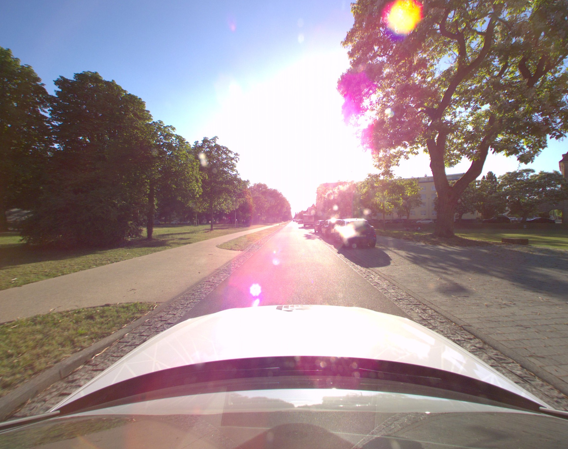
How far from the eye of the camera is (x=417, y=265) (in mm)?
6991

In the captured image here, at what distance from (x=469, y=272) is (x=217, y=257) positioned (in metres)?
8.46

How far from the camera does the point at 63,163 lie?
26495mm

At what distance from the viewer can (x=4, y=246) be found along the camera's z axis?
1047 cm

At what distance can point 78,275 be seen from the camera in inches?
241

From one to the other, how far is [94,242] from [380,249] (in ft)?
41.5

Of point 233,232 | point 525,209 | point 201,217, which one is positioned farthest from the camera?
point 201,217

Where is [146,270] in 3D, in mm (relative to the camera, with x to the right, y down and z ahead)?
(-4059, 1334, 6857)

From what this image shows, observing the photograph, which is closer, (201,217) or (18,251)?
(18,251)

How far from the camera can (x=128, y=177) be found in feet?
40.0

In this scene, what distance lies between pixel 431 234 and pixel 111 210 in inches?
666

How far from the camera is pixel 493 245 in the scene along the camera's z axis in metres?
9.80

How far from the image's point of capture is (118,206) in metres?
10.1

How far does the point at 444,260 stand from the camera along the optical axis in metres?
7.43

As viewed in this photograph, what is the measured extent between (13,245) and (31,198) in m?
21.6

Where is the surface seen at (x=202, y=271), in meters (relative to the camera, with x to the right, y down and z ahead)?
(-2.52, 1.43, 7.09)

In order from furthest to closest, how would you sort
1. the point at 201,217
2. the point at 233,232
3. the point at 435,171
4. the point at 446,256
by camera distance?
the point at 201,217
the point at 233,232
the point at 435,171
the point at 446,256

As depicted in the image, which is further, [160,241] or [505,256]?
[160,241]

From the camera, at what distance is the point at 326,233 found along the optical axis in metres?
18.4

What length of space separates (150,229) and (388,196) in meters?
20.1

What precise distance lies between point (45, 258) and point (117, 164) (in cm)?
532

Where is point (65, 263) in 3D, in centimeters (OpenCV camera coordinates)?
(-669, 118, 720)

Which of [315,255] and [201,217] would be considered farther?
[201,217]
